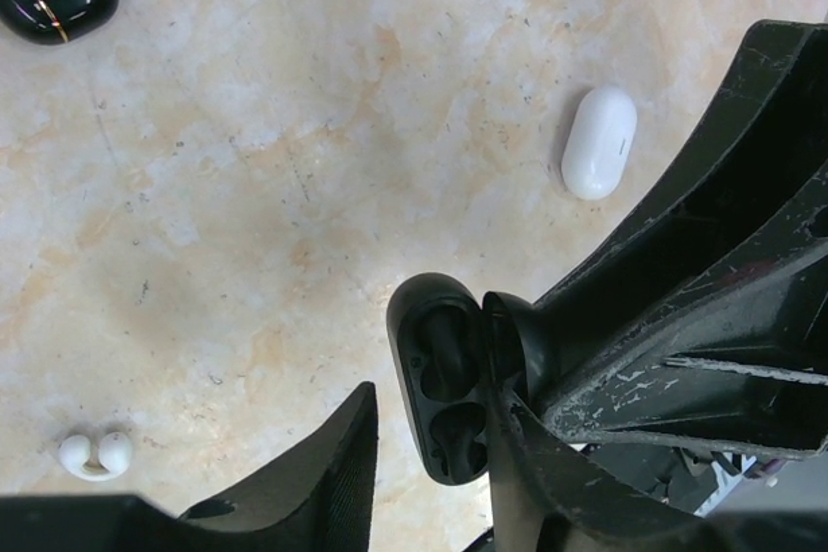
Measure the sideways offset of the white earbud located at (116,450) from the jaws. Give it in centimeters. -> Roughly 13.7cm left.
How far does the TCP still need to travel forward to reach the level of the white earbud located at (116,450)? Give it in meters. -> The white earbud located at (116,450): 0.037m.
